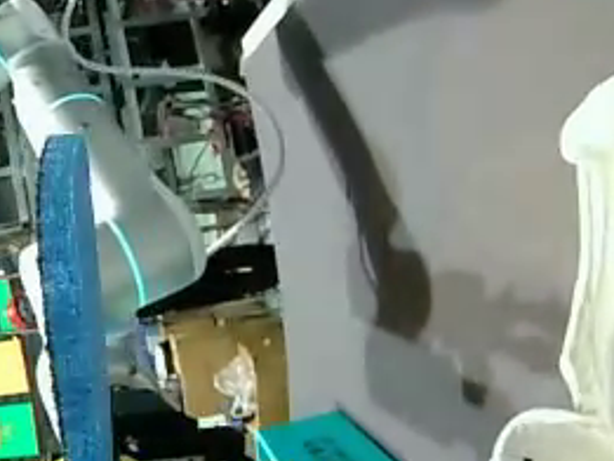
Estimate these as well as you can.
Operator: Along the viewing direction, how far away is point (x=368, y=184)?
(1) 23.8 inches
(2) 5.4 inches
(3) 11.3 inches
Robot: 1
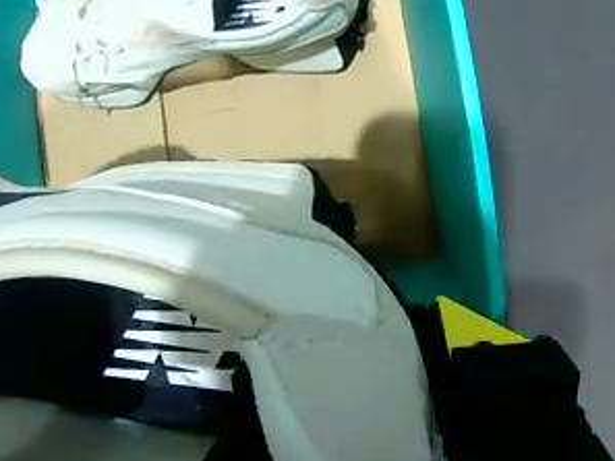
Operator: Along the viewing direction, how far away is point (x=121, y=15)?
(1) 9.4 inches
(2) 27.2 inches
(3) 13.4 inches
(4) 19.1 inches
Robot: 1
